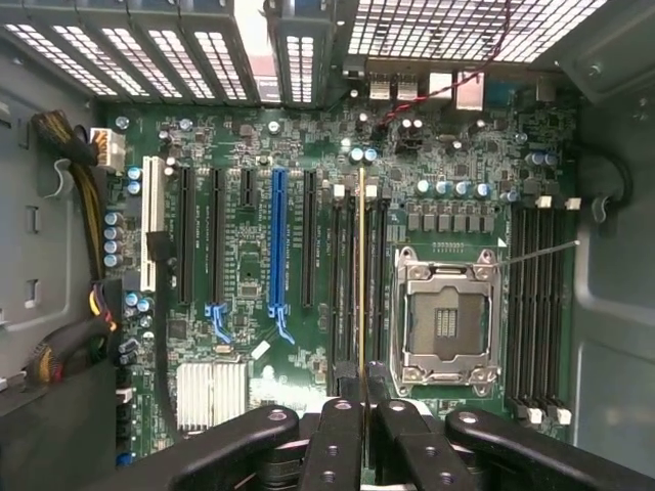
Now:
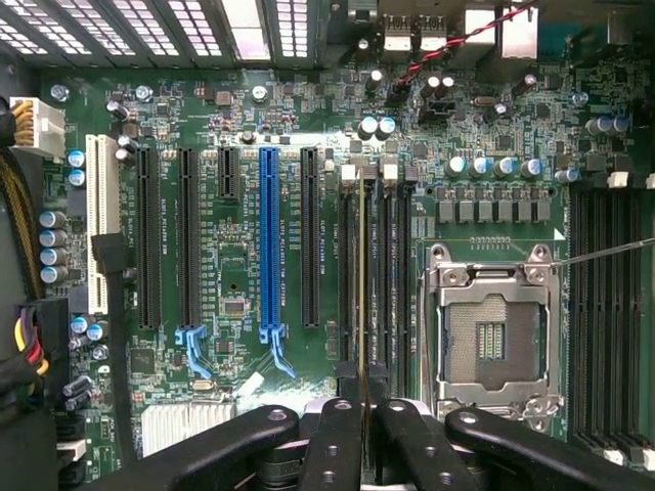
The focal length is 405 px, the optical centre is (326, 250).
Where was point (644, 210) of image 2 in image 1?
[567, 226]
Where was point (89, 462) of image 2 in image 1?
[134, 406]
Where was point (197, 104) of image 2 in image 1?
[225, 134]
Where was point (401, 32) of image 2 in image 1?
[383, 85]
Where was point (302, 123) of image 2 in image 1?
[305, 150]
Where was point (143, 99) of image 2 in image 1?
[185, 129]
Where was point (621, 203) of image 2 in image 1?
[551, 219]
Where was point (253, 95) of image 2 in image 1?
[269, 128]
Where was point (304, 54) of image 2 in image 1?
[309, 100]
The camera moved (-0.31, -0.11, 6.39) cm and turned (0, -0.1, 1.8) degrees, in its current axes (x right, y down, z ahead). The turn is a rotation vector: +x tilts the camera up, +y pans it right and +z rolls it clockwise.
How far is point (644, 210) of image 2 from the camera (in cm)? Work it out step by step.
Same point in image 1: (567, 226)
Lens distortion: small
Without the rotation = (567, 226) rotated by (0, 0.1, -1.8) degrees = (567, 218)
Disparity in x = 567 − 644 = -77 px
Pixels from centre = 567 − 326 = 241 px
Depth = (focal length × move right − pixels from centre × move ahead) / disparity = (405 × (-0.31) − 241 × 6.39) / (-77) = (-125.55 − 1539.99) / (-77) = -1665.54 / (-77) = 21.6 cm
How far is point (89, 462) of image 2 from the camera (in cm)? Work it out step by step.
Same point in image 1: (134, 406)
Lens distortion: small
Without the rotation = (134, 406) rotated by (0, 0.1, -1.8) degrees = (140, 412)
Disparity in x = 140 − 89 = 51 px
Pixels from centre = 140 − 326 = -186 px
Depth = (focal length × move right − pixels from centre × move ahead) / disparity = (405 × (-0.31) − (-186) × 6.39) / 51 = (-125.55 − (-1188.54)) / 51 = 1062.99 / 51 = 20.8 cm
